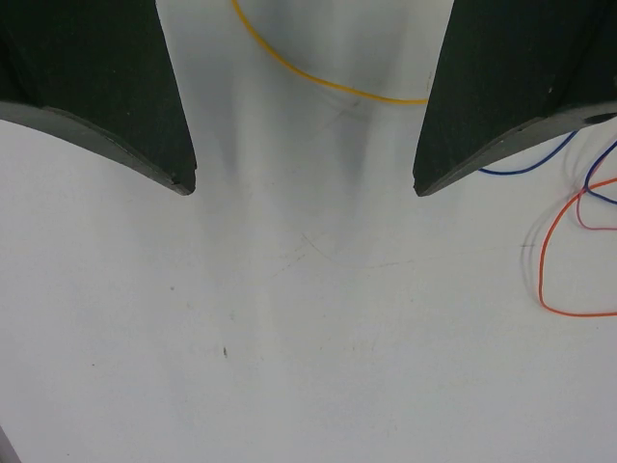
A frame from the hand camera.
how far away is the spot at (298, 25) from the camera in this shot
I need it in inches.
7.0
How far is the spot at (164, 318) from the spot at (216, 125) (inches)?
5.3
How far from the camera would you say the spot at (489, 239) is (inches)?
9.5
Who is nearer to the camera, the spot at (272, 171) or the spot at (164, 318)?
spot at (272, 171)
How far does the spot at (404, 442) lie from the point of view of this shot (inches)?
13.1
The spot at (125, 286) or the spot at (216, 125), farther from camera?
spot at (125, 286)
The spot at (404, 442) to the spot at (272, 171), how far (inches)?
10.8
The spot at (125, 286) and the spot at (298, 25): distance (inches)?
7.2
